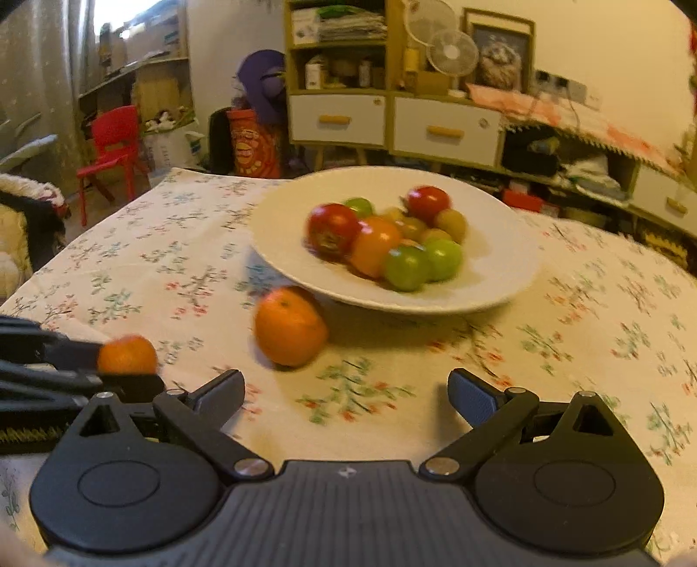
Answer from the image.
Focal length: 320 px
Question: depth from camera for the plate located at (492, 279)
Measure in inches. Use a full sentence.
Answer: The plate located at (492, 279) is at a depth of 7.4 inches.

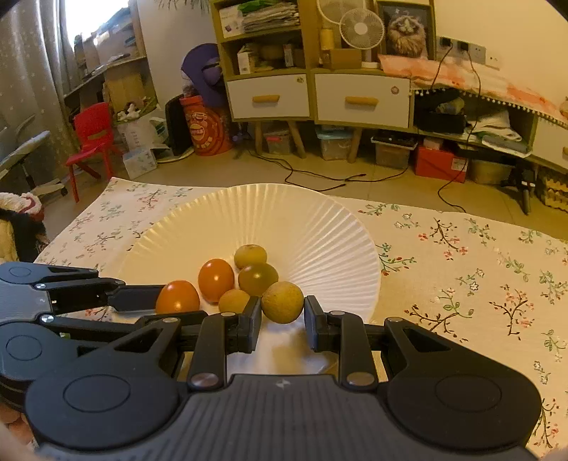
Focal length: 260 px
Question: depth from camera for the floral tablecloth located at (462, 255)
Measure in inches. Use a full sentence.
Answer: The floral tablecloth located at (462, 255) is at a depth of 8.3 inches.

